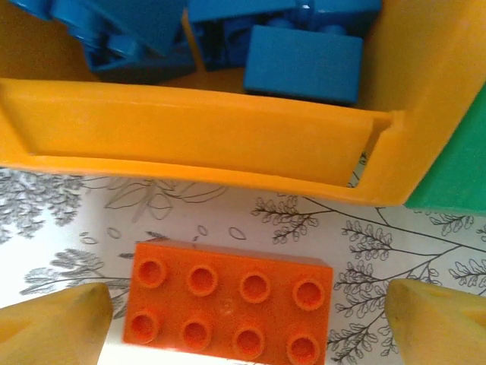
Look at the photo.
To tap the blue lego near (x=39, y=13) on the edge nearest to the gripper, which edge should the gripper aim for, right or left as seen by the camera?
Right.
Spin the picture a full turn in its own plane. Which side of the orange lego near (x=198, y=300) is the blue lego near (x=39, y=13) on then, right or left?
Left.
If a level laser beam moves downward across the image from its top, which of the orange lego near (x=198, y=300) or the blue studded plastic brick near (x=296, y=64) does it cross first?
The blue studded plastic brick.
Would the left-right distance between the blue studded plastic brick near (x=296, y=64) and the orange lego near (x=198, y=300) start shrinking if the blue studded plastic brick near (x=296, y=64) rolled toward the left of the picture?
Yes.
